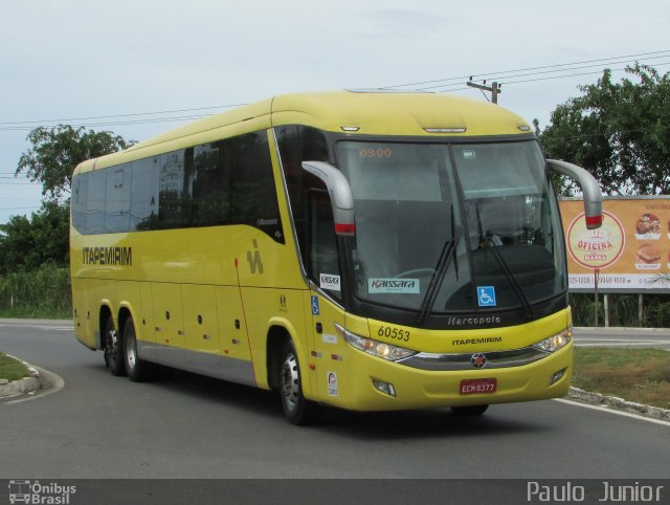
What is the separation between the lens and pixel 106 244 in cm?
1842

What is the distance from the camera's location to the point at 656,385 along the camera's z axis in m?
13.8

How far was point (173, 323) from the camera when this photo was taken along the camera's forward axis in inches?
608

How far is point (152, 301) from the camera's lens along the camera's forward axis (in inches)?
643

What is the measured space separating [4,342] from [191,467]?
18.8m

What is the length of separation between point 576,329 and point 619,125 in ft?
36.1

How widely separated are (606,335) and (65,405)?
15547 mm

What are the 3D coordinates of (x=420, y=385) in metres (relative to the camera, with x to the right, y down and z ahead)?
(0.81, 1.26, 10.24)

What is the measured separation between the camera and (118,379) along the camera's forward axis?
57.9 feet

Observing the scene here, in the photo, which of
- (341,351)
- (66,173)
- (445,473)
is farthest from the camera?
(66,173)

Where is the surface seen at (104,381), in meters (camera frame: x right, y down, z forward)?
(-3.68, 2.06, 17.17)

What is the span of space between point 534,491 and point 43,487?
3810 millimetres

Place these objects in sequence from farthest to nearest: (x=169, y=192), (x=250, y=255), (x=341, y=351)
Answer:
(x=169, y=192) > (x=250, y=255) > (x=341, y=351)

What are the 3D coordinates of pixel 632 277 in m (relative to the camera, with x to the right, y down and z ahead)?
(8.05, 0.66, 29.12)

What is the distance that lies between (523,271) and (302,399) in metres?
2.73

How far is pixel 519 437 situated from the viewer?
10.8m

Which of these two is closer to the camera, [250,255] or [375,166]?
[375,166]

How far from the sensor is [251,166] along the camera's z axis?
12.7 meters

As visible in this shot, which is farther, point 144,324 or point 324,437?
point 144,324

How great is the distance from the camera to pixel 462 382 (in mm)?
10320

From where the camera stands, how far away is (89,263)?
19.5m

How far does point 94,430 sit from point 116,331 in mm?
6670

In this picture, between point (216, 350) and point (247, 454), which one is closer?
point (247, 454)
